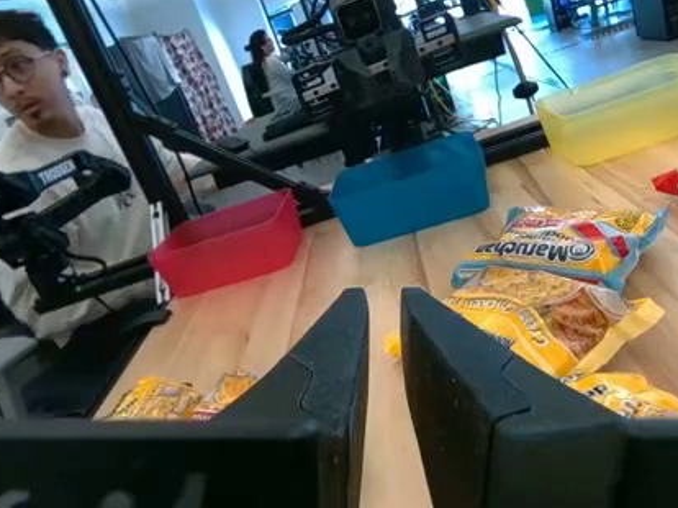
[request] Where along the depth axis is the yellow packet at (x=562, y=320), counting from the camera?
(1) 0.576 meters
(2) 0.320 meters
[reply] 2
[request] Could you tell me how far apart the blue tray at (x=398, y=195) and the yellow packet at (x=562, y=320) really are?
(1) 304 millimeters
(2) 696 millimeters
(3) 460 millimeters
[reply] 1
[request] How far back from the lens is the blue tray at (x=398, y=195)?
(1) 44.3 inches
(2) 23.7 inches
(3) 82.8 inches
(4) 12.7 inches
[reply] 2
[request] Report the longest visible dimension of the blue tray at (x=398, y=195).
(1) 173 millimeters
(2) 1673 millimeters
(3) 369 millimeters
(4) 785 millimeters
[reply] 1
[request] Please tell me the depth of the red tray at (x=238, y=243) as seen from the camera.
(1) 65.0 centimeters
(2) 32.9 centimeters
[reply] 1
